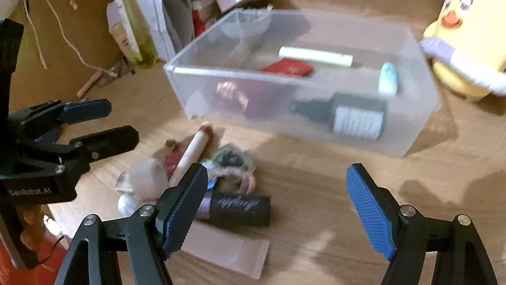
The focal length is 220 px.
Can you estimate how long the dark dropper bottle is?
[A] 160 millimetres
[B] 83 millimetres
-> B
